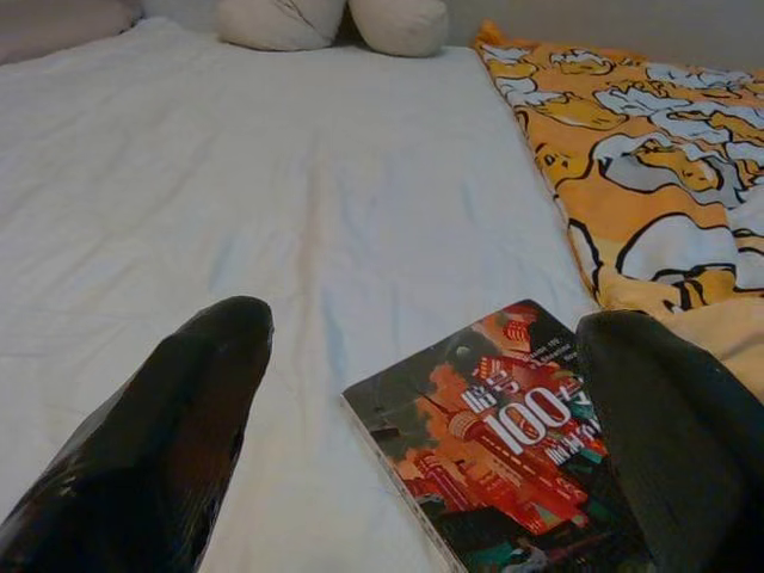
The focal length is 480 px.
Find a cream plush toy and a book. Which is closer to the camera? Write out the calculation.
Cream plush toy: pixel (410, 29), depth ~ 90.4 cm
Book: pixel (481, 424), depth ~ 25.3 cm
Comparison: 25.3 < 90.4
Closer to the camera: book
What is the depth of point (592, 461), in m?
0.237
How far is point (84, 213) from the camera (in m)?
0.404
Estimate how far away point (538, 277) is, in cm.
37.2
